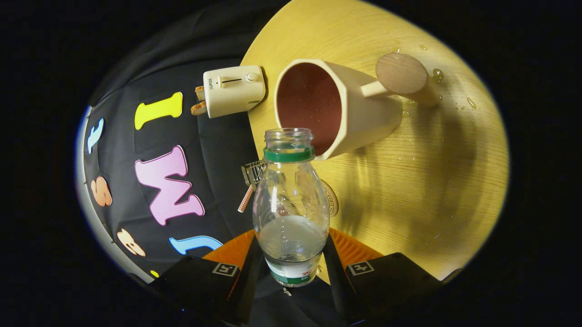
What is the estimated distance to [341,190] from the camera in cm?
23.7

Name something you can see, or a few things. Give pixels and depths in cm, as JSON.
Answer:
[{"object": "toaster", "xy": [233, 90], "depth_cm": 29.5}, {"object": "matt cream cup", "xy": [334, 106], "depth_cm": 15.1}]

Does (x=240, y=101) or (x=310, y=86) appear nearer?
(x=310, y=86)

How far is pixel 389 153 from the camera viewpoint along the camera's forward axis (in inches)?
5.75

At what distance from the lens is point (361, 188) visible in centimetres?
19.8

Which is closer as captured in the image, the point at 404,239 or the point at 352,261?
the point at 352,261

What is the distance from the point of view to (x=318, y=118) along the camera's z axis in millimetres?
146

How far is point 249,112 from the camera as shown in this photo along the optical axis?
56.5cm

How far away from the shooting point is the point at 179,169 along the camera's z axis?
51.4 centimetres

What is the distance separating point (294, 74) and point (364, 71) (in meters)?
0.100

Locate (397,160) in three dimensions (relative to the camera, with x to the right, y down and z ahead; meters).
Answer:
(0.115, -0.012, 0.140)

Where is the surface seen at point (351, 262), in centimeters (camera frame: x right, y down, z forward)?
(3.7, 7.0, 7.4)

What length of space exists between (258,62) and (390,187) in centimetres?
53.8

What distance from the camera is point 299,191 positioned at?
0.284ft

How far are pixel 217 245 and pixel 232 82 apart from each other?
2.515 ft

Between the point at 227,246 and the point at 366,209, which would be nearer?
the point at 227,246

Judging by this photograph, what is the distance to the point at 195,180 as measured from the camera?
1.792 ft

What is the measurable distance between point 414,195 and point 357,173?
90mm
